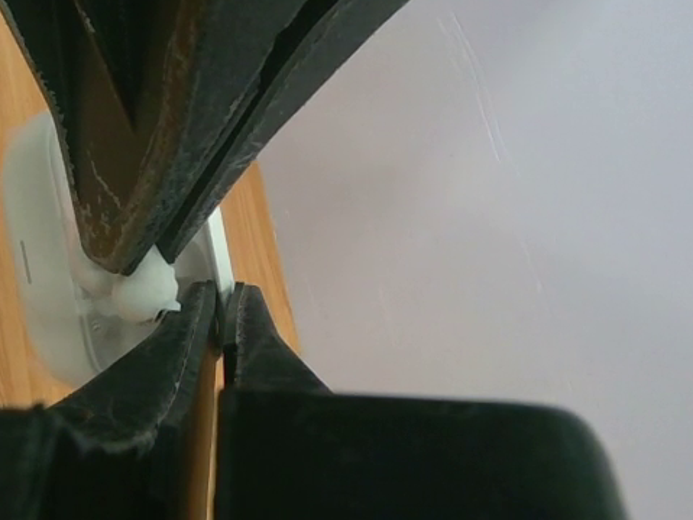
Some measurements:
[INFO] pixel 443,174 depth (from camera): 56 cm
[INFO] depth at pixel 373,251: 59 cm
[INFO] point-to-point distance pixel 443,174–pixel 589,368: 19 cm
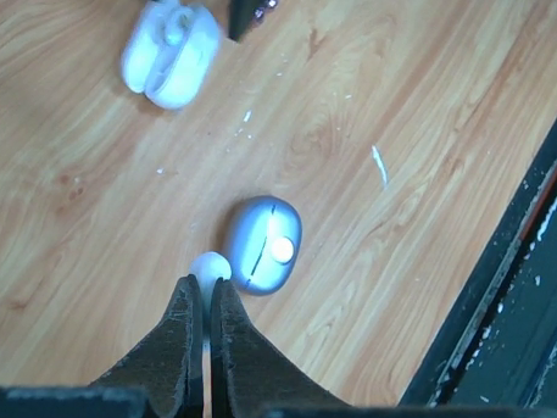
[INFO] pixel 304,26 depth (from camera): 38 cm
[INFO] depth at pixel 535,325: 45 cm
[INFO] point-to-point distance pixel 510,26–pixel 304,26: 19 cm
